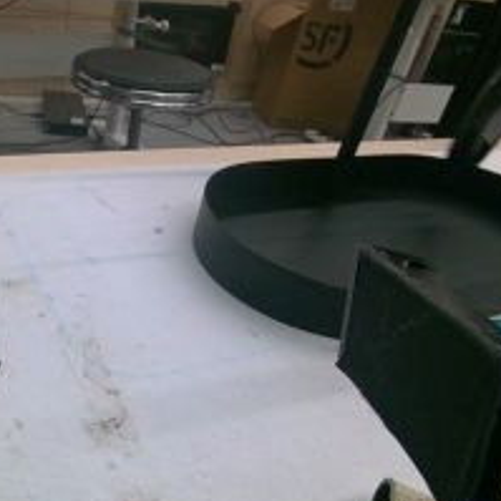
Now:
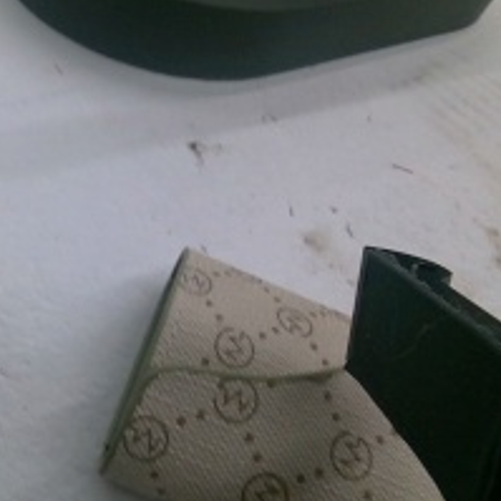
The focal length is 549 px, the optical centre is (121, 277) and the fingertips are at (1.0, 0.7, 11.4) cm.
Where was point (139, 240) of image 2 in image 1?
[338, 469]
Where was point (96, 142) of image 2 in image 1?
[292, 389]
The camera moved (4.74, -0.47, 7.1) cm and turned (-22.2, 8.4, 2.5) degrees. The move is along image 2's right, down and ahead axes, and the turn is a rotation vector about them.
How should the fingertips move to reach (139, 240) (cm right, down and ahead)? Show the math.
Same point in image 1: (338, 469)
Lens distortion: small
With the camera's turn undone = (338, 469) rotated by (22.2, -8.4, -2.5) degrees = (243, 238)
Shift in x = 243 − 139 = 104 px
Pixels from centre = 243 − 121 = 122 px
Depth = (focal length × move right − pixels from centre × move ahead) ÷ shift = (549 × 4.74 − 122 × 7.1) ÷ 104 = (2602.26 − 866.2) ÷ 104 = 1736.06 ÷ 104 = 16.7 cm
Right of the camera = (x − centre x) × depth ÷ focal length = (139 − 121) × 16.7 ÷ 549 = 0.5 cm
Down from the camera = (y − centre y) × depth ÷ focal length = (240 − 277) × 16.7 ÷ 549 = -1.1 cm
Offset = (right, down, depth) − fingertips = (0.5, -1.1, 16.7) − (1.0, 0.7, 11.4) = (-0.5, -1.8, 5.3) cm
Between the fingers? no
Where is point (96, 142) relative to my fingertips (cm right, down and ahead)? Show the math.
Same point in image 1: (292, 389)
Lens distortion: small
With the camera's turn undone = (292, 389) rotated by (22.2, -8.4, -2.5) degrees = (206, 167)
Shift in x = 206 − 96 = 110 px
Pixels from centre = 206 − 121 = 85 px
Depth = (focal length × move right − pixels from centre × move ahead) ÷ shift = (549 × 4.74 − 85 × 7.1) ÷ 110 = (2602.26 − 603.5) ÷ 110 = 1998.76 ÷ 110 = 18.2 cm
Right of the camera = (x − centre x) × depth ÷ focal length = (96 − 121) × 18.2 ÷ 549 = -0.8 cm
Down from the camera = (y − centre y) × depth ÷ focal length = (142 − 277) × 18.2 ÷ 549 = -4.5 cm
Offset = (right, down, depth) − fingertips = (-0.8, -4.5, 18.2) − (1.0, 0.7, 11.4) = (-1.8, -5.2, 6.8) cm
Between the fingers? no
